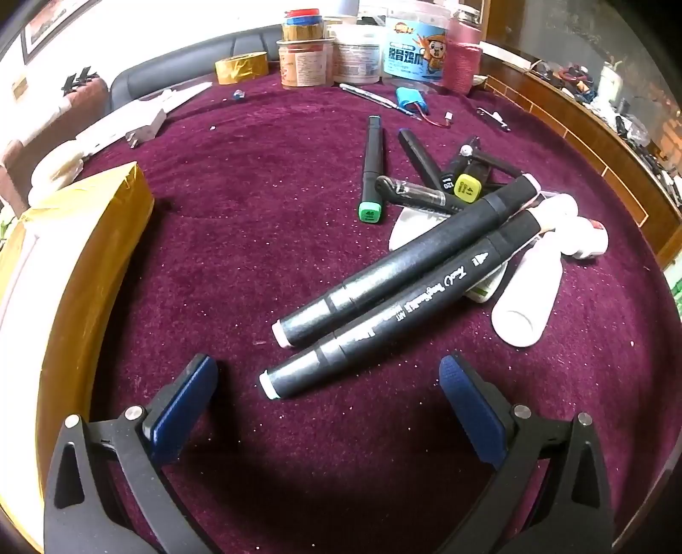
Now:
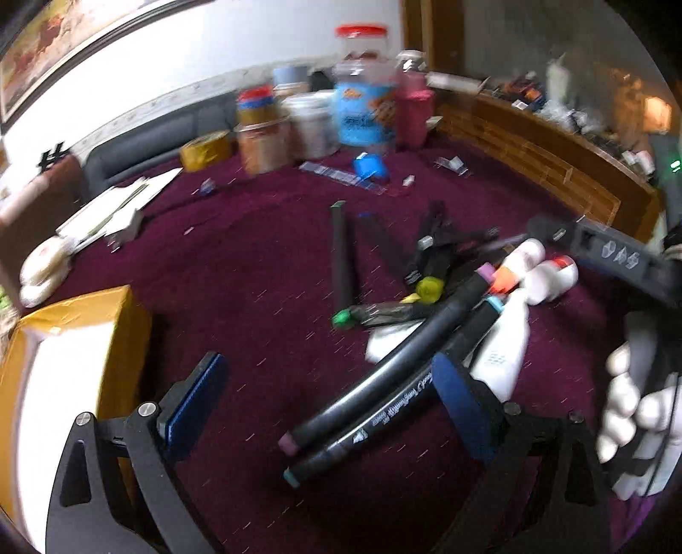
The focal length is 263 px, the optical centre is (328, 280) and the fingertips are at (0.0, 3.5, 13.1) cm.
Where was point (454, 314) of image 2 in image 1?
[492, 212]
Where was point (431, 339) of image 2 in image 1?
[465, 231]
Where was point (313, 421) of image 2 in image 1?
[312, 309]
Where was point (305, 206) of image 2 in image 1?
[339, 117]
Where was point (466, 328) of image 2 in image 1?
[504, 231]
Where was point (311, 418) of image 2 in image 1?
[309, 305]
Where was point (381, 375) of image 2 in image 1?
[402, 262]
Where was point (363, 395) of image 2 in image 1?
[378, 283]
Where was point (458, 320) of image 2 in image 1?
[495, 220]
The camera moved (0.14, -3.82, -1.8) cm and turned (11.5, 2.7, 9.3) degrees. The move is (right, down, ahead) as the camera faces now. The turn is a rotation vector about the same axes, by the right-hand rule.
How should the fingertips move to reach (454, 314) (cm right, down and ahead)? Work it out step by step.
Same point in image 1: (492, 212)
Lens distortion: too large to triangulate
Estimated depth ≈ 11.9 cm
Right of the camera ≈ 6.2 cm
Down from the camera ≈ 1.7 cm
Offset = (right, down, depth) − fingertips = (6.2, 1.7, 11.9) − (0.0, 3.5, 13.1) = (6.2, -1.8, -1.2) cm
Would closing now pinch that exact spot? no
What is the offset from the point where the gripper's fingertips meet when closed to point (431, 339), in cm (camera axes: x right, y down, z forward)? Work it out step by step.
Same point in image 1: (465, 231)
Lens distortion: too large to triangulate
Estimated depth ≈ 11.8 cm
Right of the camera ≈ 5.0 cm
Down from the camera ≈ 2.8 cm
Offset = (right, down, depth) − fingertips = (5.0, 2.8, 11.8) − (0.0, 3.5, 13.1) = (5.0, -0.7, -1.3) cm
Would closing now pinch that exact spot? maybe
